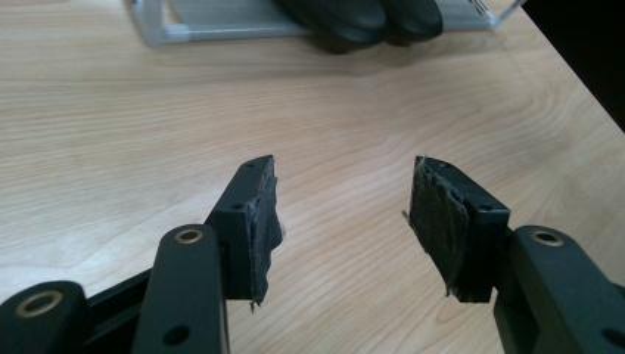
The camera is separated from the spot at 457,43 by 397 millimeters.
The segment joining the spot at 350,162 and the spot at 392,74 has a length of 124 millimeters.
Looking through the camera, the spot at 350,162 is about 234 millimeters away.
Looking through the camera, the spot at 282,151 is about 212 millimeters away.
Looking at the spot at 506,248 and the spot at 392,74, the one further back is the spot at 392,74.
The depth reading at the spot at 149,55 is 201 millimeters.
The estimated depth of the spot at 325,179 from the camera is 217 millimeters.
